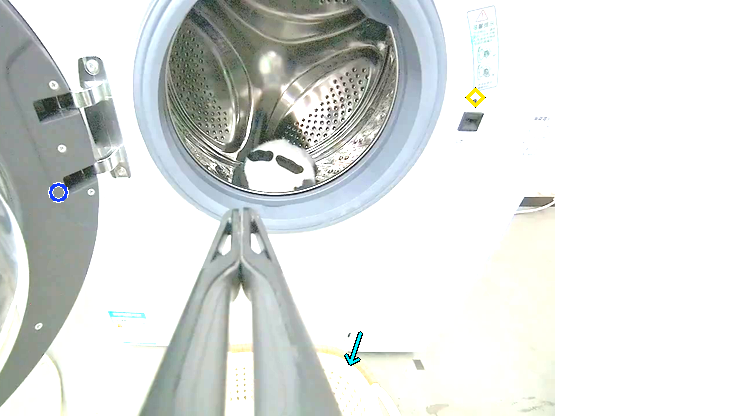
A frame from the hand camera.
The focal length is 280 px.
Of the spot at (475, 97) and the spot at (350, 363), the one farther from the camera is the spot at (350, 363).
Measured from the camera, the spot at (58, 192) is 26 cm away.
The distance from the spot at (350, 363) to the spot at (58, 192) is 45 cm.
